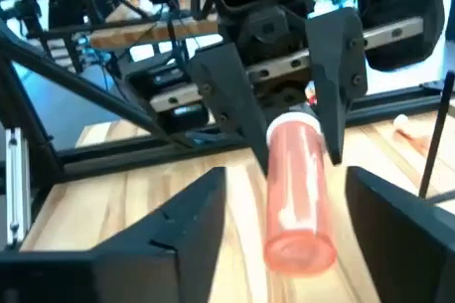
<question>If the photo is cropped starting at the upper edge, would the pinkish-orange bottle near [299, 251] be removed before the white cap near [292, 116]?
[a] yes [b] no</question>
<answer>[b] no</answer>
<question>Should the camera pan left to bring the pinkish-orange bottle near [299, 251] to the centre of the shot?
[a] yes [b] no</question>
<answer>[b] no</answer>
